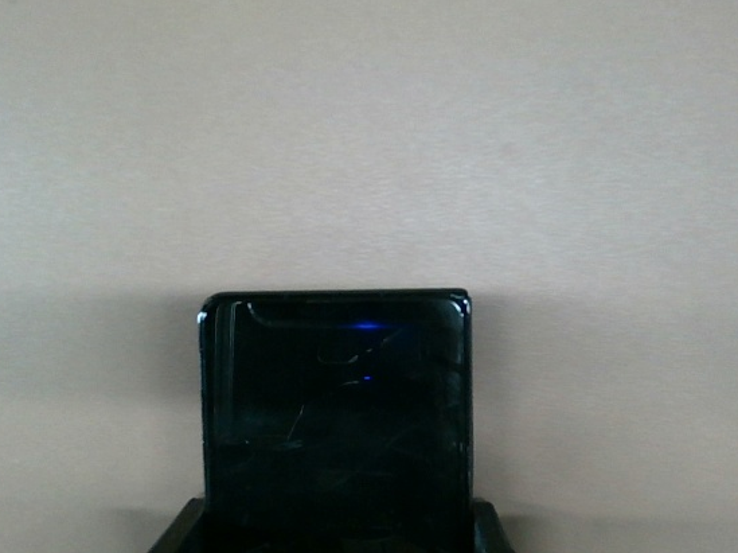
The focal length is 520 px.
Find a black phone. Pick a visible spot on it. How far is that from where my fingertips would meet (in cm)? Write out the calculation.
Where the fingertips would meet: at (341, 520), depth ≈ 16.4 cm
Black phone: at (338, 392), depth ≈ 12.9 cm
Ahead = object depth - fingertip depth = 12.9 - 16.4 = -3.5 cm
Right of the fingertips ≈ 0.1 cm
Down from the fingertips ≈ -4.5 cm
Total distance = sqrt(ahead^2 + right^2 + down^2) = sqrt((-3.5)^2 + 0.1^2 + (-4.5)^2) = 5.7 cm
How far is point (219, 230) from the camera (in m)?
0.142
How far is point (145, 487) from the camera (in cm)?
14.9
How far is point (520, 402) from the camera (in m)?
0.144
